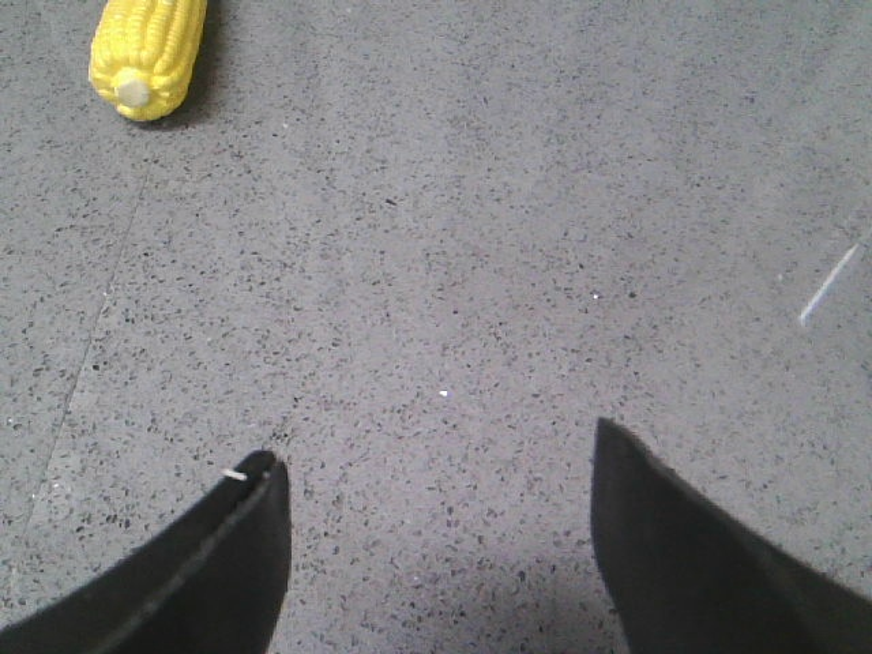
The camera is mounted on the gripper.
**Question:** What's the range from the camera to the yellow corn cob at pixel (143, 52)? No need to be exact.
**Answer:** 330 millimetres

